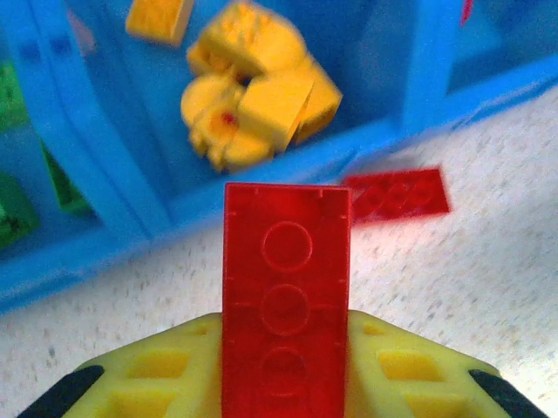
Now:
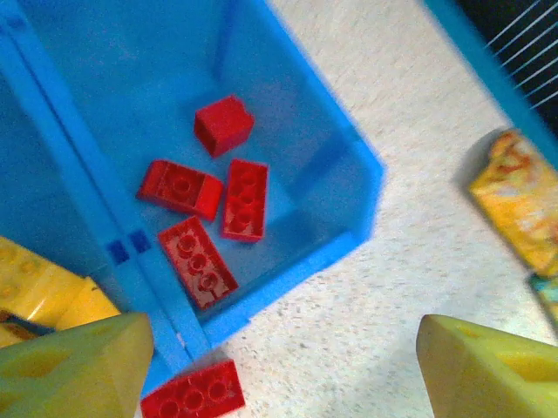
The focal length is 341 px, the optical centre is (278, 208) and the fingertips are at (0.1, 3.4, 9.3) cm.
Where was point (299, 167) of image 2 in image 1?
out of view
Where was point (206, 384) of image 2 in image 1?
[411, 183]
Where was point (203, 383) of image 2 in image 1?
[407, 182]
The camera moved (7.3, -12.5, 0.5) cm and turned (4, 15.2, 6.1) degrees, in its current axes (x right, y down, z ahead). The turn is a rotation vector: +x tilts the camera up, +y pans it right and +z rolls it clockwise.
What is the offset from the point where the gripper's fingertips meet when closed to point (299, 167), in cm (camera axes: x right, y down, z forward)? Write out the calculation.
Same point in image 1: out of view, so can't triangulate
Depth ≈ 26.8 cm
Right of the camera = (x - centre x) × depth / focal length = (299 - 278) × 26.8 / 341 = 1.7 cm
Down from the camera = (y - centre y) × depth / focal length = (167 - 208) × 26.8 / 341 = -3.2 cm
Offset = (right, down, depth) - fingertips = (1.7, -3.2, 26.8) - (0.1, 3.4, 9.3) = (1.6, -6.6, 17.5) cm
Between the fingers? no
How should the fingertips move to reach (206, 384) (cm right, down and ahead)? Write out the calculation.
Same point in image 1: (411, 183)
Lens distortion: small
Corrected for the turn = (411, 183) rotated by (-4, -15.2, -6.1) degrees = (312, 199)
Parallax in y = 199 - 384 = -185 px
Pixels from centre = 199 - 208 = -9 px
Depth = (focal length × move down - pixels from centre × move ahead) / parallax = (341 × (-12.5) - (-9) × 0.5) / (-185) = (-4262.5 - (-4.5)) / (-185) = -4258 / (-185) = 23.0 cm
Right of the camera ≈ -5.0 cm
Down from the camera ≈ 12.0 cm
Offset = (right, down, depth) - fingertips = (-5.0, 12.0, 23.0) - (0.1, 3.4, 9.3) = (-5.1, 8.6, 13.7) cm
Between the fingers? no
